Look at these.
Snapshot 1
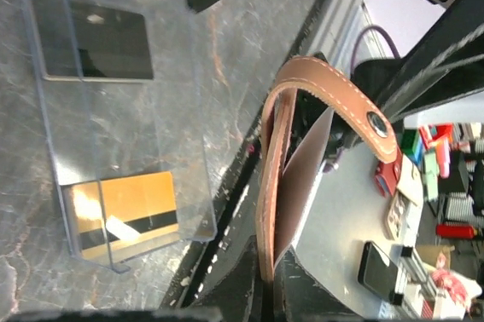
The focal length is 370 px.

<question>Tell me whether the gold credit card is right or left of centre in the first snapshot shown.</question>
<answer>left</answer>
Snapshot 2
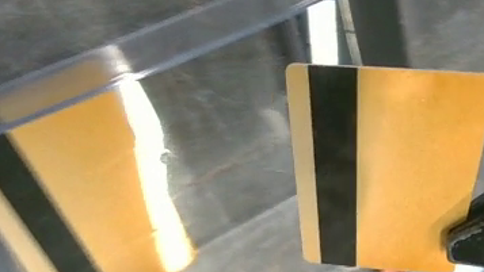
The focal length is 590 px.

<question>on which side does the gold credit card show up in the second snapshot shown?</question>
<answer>right</answer>
